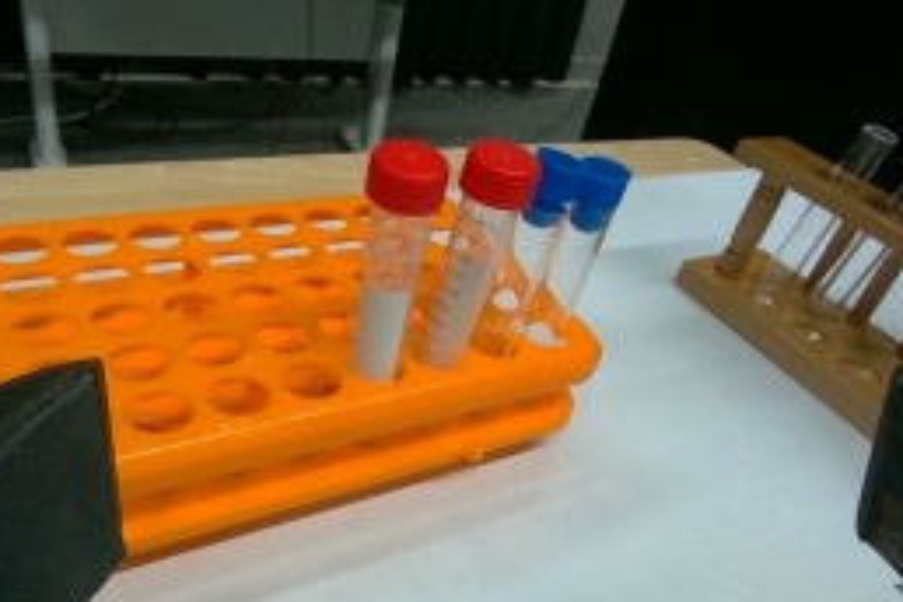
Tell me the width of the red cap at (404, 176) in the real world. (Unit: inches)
about 0.8 inches
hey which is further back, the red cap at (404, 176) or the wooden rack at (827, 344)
the wooden rack
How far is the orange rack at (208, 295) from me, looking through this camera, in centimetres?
about 25.3 centimetres
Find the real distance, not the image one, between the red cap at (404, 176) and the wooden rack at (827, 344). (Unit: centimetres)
about 28.1 centimetres
